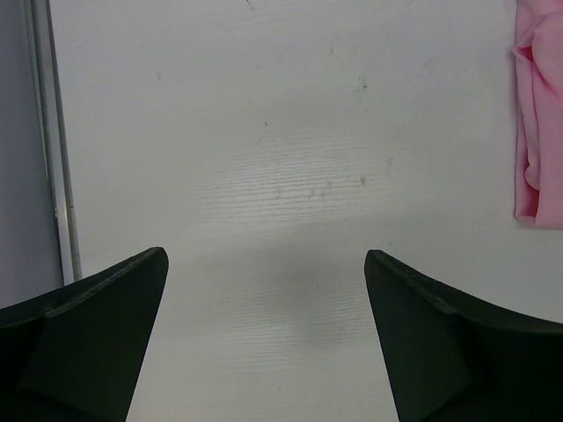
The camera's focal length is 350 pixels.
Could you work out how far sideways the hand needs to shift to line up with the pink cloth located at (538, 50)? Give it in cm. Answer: Just about 22.2 cm to the right.
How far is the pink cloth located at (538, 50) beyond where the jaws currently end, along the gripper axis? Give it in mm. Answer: Roughly 207 mm ahead of the tips.
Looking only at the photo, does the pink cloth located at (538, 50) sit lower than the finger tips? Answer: No.
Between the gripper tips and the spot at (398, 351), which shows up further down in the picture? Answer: The spot at (398, 351) is further down in the picture.
